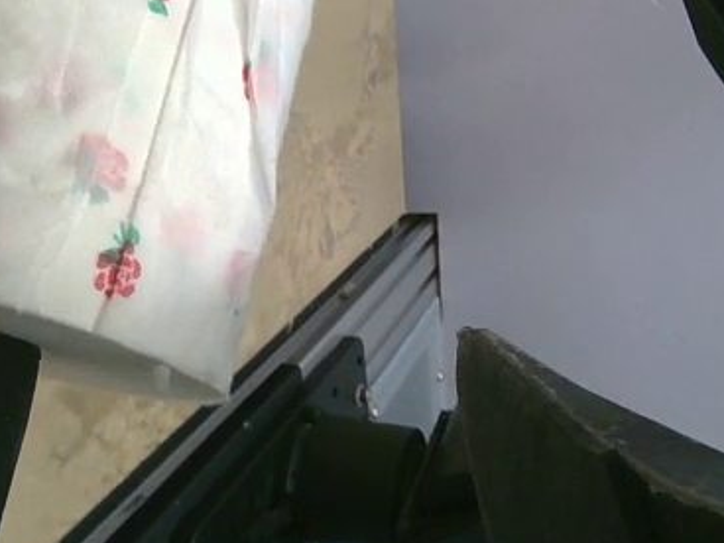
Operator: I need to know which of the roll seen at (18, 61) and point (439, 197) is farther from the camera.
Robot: Point (439, 197)
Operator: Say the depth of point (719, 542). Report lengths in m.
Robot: About 0.068 m
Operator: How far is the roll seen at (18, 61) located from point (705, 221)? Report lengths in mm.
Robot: About 553 mm
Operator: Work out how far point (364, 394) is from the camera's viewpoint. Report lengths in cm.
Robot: About 47.7 cm
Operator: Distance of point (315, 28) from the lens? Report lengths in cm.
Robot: About 41.5 cm
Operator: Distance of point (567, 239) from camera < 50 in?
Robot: Yes
